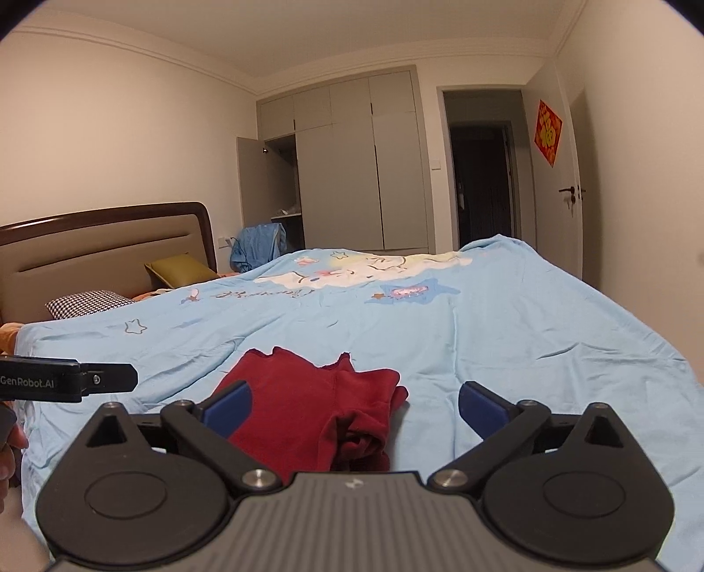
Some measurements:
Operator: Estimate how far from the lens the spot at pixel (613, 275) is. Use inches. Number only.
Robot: 74.4
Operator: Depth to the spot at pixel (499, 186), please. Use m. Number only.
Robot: 3.979
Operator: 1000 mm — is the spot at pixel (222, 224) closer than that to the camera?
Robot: No.
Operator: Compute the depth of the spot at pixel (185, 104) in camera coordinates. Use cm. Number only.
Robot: 217.2
